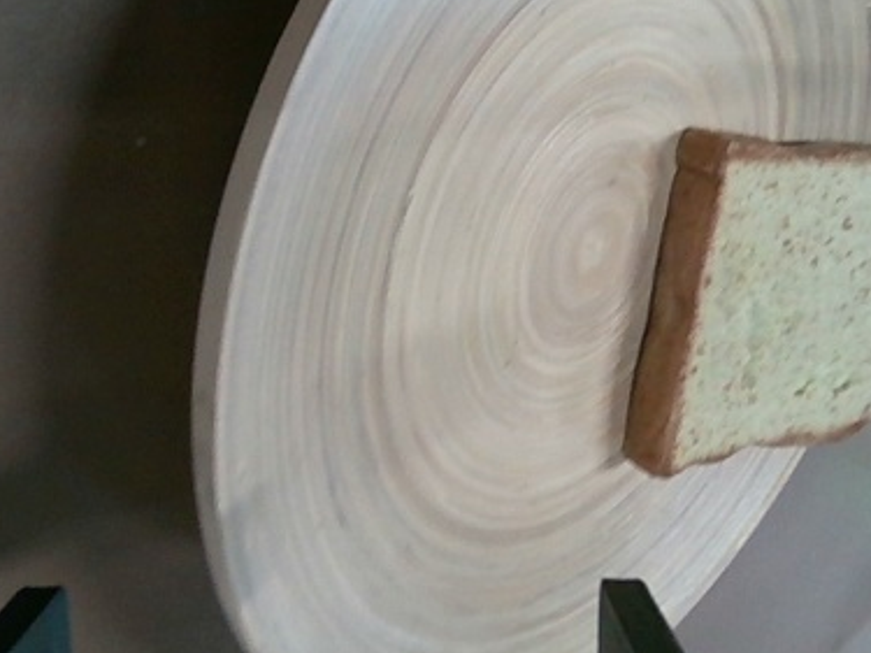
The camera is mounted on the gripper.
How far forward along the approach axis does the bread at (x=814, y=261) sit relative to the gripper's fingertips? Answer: 145 millimetres
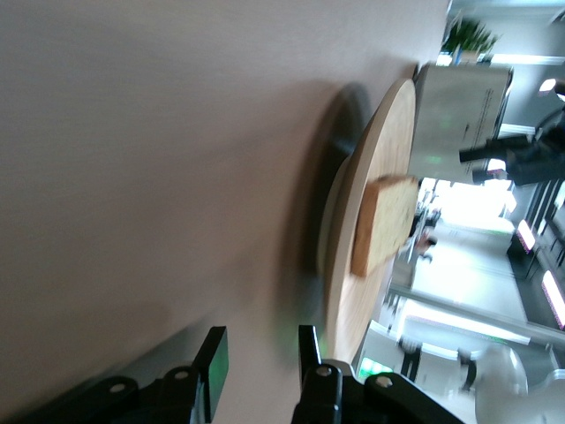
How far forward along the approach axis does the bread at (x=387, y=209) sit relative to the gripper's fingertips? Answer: 164 millimetres
